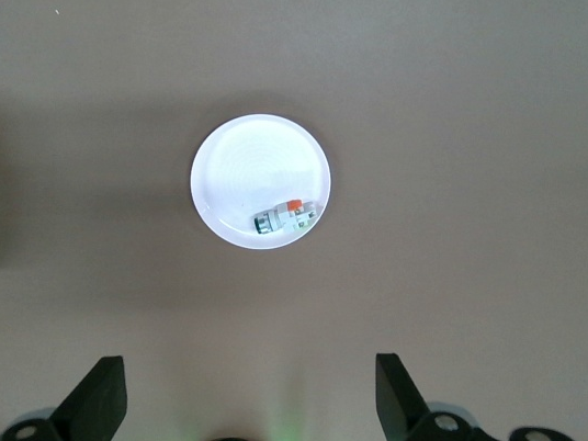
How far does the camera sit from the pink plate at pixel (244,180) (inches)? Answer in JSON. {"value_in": 22.5}
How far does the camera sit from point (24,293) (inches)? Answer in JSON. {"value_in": 24.1}
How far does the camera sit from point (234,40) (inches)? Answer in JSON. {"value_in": 20.1}
